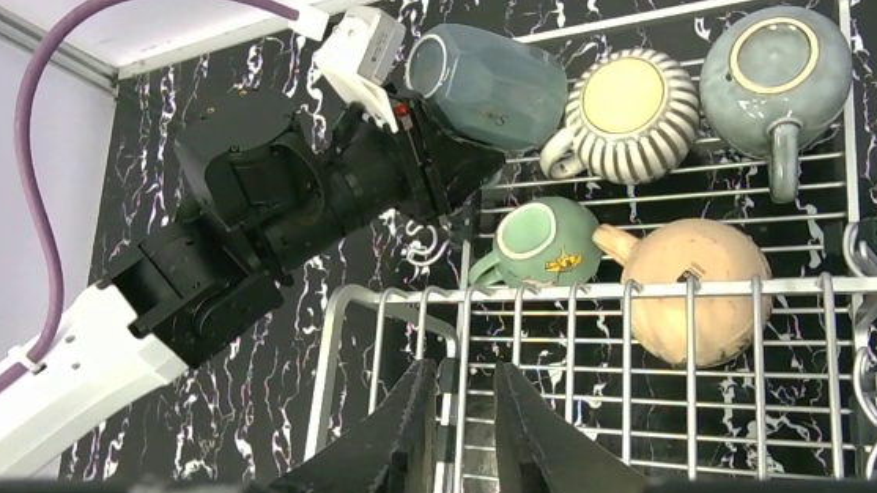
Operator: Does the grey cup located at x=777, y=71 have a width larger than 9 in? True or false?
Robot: False
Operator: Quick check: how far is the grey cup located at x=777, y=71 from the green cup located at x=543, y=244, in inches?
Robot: I get 7.7 in.
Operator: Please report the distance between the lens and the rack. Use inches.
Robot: Looks like 18.6 in.
